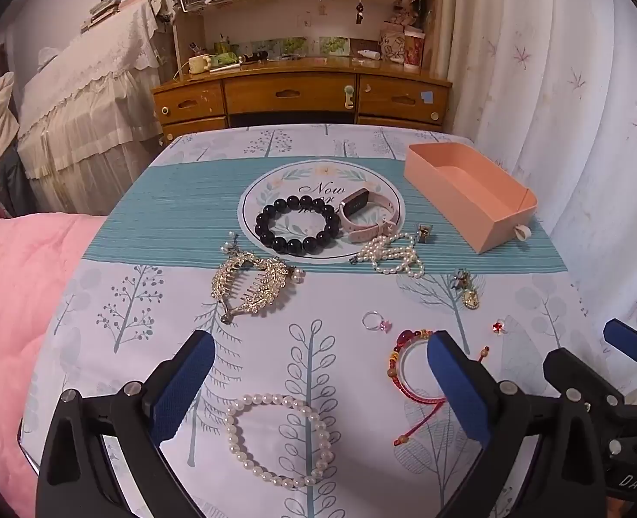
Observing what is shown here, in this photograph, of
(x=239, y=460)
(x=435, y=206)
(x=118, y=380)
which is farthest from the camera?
(x=435, y=206)

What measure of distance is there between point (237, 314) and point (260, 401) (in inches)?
3.06

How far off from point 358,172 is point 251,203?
157mm

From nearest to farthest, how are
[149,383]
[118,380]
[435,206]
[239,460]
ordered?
[149,383] < [239,460] < [118,380] < [435,206]

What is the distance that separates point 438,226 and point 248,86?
883 mm

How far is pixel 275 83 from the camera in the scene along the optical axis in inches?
31.30

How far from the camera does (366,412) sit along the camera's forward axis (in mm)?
163

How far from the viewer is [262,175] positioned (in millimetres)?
363

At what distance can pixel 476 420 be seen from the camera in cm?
6.2

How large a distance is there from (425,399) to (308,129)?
1.605 ft

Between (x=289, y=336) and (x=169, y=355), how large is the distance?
0.106 m

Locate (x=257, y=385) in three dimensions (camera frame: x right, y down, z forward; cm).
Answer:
(-4.6, 9.3, 17.8)

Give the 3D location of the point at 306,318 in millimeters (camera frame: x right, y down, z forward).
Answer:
(-10, 49, 215)

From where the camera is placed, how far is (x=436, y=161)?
1.216 feet

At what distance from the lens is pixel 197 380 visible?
9.0 cm

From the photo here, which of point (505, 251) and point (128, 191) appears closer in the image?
point (505, 251)

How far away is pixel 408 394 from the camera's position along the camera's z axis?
0.168 metres

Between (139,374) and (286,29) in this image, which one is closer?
(139,374)

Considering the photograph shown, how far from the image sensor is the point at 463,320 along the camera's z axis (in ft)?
0.681

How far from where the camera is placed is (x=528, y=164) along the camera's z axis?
424mm

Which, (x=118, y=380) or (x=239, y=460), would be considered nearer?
(x=239, y=460)

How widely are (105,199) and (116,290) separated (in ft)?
4.253

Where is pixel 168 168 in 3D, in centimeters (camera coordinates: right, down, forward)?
(-26.7, -15.8, 39.8)
